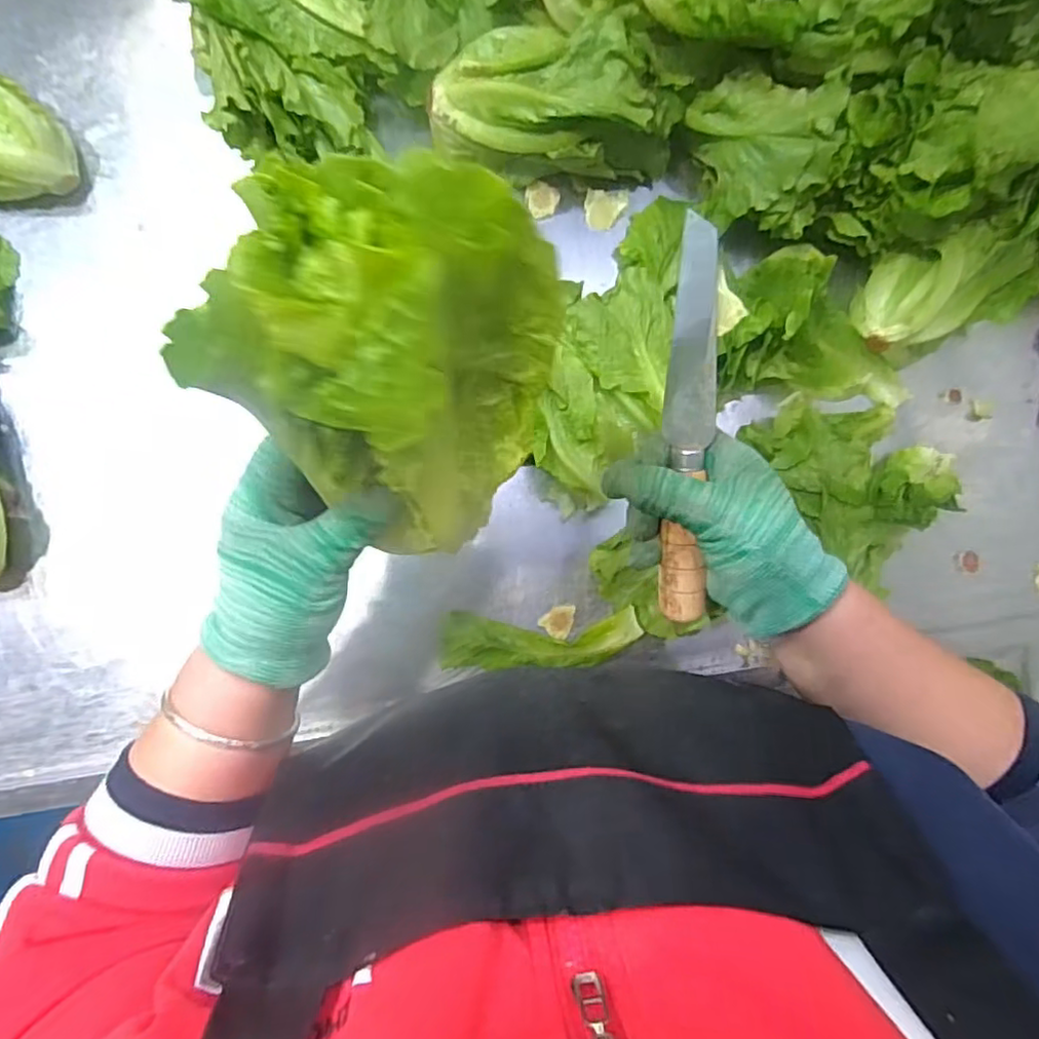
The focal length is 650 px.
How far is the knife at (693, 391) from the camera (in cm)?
33.6
